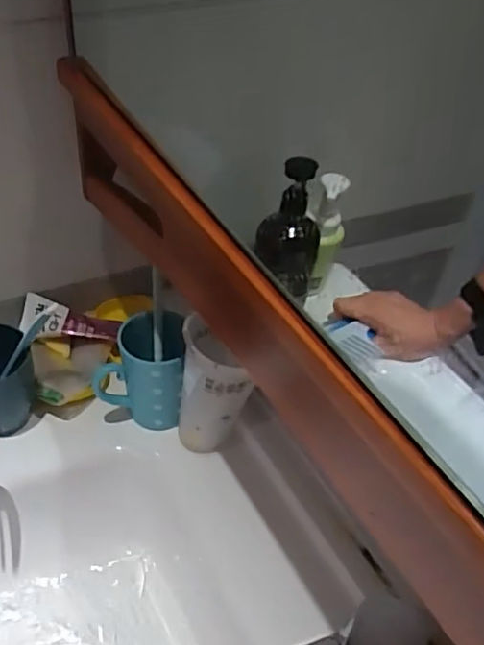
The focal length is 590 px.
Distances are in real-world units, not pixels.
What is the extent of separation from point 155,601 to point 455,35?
0.73m

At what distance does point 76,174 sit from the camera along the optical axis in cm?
70.3

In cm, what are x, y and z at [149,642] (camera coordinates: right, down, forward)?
(-10.1, 34.1, 59.6)

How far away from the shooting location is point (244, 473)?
63.0cm

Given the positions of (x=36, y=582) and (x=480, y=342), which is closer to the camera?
(x=36, y=582)

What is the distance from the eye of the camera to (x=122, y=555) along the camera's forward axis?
63.0 cm

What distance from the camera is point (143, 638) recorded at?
0.60 meters

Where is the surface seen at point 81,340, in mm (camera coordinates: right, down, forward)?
(-199, 22, 694)

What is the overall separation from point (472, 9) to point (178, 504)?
0.65 m

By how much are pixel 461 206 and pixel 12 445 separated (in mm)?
737

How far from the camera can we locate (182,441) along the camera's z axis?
2.114 ft

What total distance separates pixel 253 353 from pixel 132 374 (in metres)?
0.27

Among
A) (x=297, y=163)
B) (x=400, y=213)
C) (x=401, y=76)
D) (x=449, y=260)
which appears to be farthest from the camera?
(x=449, y=260)

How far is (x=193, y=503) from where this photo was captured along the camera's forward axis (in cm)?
64.1

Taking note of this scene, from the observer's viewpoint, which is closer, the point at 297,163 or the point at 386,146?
the point at 297,163

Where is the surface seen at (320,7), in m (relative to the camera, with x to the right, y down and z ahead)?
(0.071, -0.318, 0.648)

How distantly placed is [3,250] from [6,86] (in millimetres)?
268

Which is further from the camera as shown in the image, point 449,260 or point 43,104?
point 449,260

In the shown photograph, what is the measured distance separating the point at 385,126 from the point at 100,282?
1.374 ft

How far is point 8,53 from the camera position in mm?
537

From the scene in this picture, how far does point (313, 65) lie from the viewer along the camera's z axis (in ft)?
2.36

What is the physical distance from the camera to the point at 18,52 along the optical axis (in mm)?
539

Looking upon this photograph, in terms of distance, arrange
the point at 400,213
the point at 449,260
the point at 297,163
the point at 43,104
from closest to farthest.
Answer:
the point at 43,104
the point at 297,163
the point at 400,213
the point at 449,260
